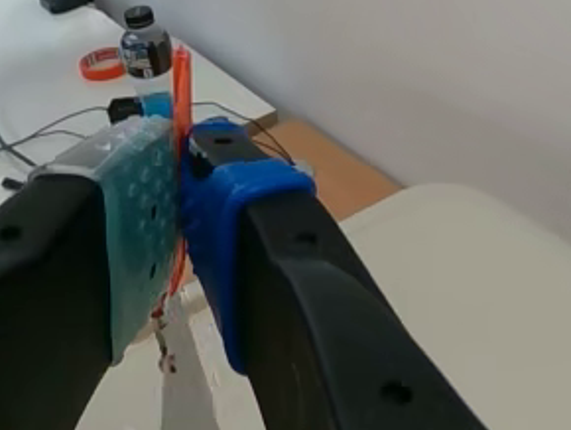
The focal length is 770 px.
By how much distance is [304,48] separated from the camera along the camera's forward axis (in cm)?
110.8

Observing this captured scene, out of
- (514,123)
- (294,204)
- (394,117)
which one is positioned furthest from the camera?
(394,117)

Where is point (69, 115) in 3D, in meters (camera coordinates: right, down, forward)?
(-0.361, -0.167, 1.271)

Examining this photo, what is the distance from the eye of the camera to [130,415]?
53.6 centimetres

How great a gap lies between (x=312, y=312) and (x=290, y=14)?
1.065m

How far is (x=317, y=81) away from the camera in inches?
44.00

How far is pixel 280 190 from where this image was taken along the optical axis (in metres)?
0.105

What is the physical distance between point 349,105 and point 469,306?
53.8 centimetres

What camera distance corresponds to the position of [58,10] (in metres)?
1.624

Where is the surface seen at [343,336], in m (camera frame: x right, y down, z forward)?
(0.006, 0.012, 0.077)

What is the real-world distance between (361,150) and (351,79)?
11.0cm

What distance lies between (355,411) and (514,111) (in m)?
0.788

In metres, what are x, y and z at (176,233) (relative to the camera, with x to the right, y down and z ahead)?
(-0.018, 0.003, 0.129)

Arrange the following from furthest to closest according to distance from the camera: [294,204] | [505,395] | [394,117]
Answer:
[394,117], [505,395], [294,204]

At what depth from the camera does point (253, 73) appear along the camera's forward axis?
1.282 m

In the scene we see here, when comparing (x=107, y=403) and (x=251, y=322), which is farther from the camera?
(x=107, y=403)

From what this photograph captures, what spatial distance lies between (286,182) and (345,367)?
0.126 ft

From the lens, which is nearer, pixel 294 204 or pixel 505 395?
pixel 294 204

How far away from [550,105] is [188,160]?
0.705 meters

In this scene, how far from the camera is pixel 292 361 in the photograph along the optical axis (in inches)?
3.31

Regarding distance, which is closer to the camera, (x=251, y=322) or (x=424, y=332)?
(x=251, y=322)

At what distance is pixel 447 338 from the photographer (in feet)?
1.843

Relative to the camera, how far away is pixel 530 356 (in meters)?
0.543
